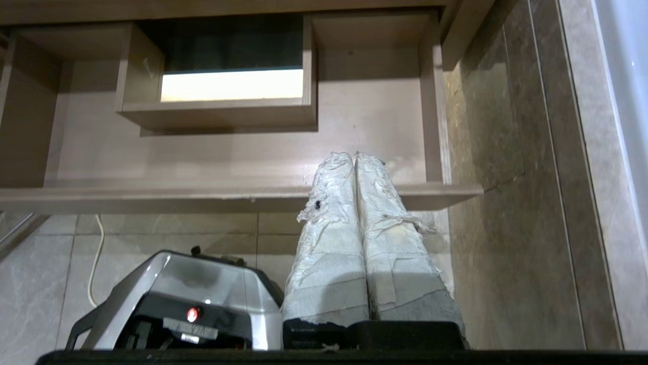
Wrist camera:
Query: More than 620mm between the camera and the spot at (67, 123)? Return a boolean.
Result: True
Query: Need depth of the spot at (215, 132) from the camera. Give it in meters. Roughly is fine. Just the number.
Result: 0.77
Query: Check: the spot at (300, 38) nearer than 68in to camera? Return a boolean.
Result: True
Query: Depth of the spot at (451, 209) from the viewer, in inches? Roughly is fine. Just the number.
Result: 37
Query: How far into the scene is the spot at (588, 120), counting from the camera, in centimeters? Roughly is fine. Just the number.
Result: 41
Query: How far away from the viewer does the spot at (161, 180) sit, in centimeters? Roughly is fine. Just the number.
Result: 76
